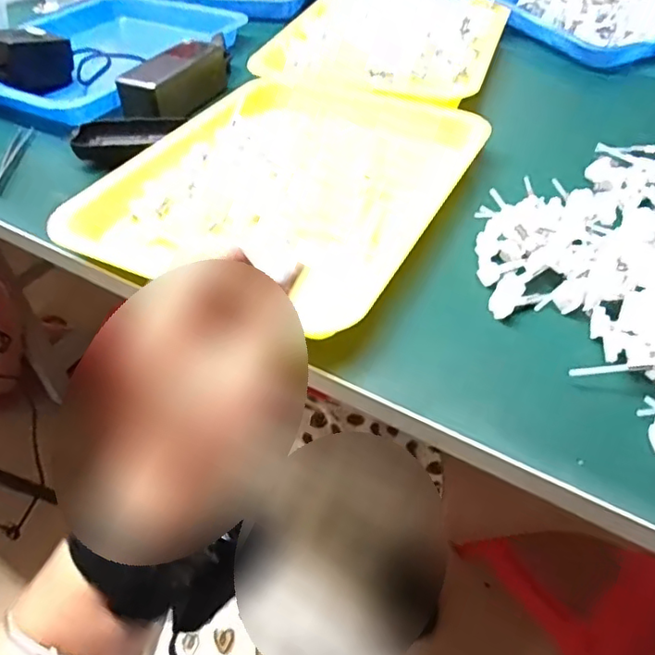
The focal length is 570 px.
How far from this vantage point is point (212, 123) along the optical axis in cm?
54.4

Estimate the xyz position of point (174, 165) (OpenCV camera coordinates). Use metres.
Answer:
(-0.134, -0.143, 0.501)

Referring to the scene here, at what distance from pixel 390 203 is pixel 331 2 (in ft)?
1.577

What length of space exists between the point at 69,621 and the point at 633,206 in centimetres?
47.0

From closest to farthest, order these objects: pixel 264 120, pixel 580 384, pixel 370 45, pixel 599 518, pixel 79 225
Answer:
pixel 599 518 < pixel 580 384 < pixel 79 225 < pixel 264 120 < pixel 370 45

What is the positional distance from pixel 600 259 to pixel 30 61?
0.648 meters

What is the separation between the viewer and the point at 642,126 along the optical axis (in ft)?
2.035

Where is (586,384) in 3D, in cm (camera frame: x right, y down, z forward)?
(15.7, 3.5, 34.6)

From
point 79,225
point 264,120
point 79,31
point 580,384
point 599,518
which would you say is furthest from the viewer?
point 79,31

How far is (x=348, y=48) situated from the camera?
663mm

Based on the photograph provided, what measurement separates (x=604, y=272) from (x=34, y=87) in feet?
2.152

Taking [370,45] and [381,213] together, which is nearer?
[381,213]

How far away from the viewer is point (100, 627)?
23.8 cm

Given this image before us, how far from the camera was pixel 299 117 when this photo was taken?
56.8 centimetres

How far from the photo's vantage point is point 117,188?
467 millimetres

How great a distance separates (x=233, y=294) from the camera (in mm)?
245

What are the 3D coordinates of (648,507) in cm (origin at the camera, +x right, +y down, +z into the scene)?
(16.7, 9.3, 29.6)

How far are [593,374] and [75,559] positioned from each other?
0.296 metres

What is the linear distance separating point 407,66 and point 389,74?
0.098 ft

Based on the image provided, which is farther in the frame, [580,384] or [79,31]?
[79,31]

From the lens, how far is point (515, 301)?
39.1cm

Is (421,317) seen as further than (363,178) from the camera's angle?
No

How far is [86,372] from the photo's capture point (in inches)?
9.50
